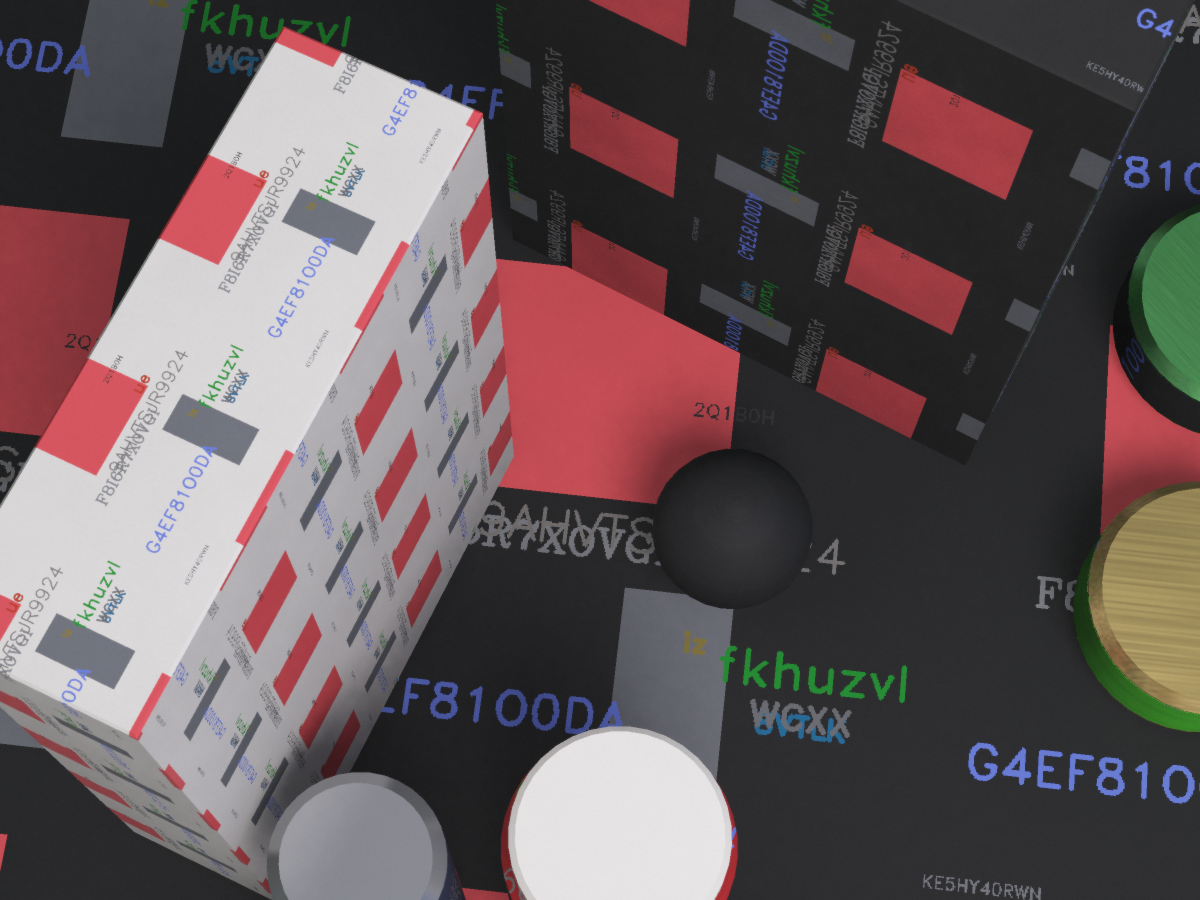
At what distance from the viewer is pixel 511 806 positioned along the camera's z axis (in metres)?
0.69

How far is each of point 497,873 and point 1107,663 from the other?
0.23 metres

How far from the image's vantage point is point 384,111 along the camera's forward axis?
601 mm

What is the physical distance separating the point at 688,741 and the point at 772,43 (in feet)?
0.91

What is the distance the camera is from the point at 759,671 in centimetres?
83.5

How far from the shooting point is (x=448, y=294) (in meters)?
0.65

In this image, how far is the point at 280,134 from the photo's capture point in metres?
0.60

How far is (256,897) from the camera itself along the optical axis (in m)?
0.81

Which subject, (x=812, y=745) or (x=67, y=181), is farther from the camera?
(x=67, y=181)

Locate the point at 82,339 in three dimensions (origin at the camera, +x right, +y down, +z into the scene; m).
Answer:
(-0.195, -0.042, 0.875)

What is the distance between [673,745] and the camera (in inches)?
26.74

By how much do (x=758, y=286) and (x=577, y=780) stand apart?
214 mm

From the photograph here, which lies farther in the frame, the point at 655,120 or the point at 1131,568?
the point at 1131,568

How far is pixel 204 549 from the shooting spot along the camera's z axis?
56.2 cm

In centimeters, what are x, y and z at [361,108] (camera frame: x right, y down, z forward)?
(-6.2, -8.8, 60.1)

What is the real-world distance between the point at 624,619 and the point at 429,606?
0.233 feet

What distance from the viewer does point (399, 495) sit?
0.70 metres

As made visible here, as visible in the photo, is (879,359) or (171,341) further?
(879,359)

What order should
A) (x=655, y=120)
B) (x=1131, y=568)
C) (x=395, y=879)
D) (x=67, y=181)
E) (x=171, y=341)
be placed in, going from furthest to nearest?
(x=67, y=181) > (x=1131, y=568) > (x=655, y=120) > (x=395, y=879) > (x=171, y=341)

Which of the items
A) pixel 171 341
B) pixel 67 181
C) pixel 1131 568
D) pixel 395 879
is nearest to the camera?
pixel 171 341

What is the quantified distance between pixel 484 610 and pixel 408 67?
0.732 ft

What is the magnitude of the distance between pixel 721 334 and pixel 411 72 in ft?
0.54

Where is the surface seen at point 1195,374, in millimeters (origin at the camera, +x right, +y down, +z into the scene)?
(214, -27, 836)
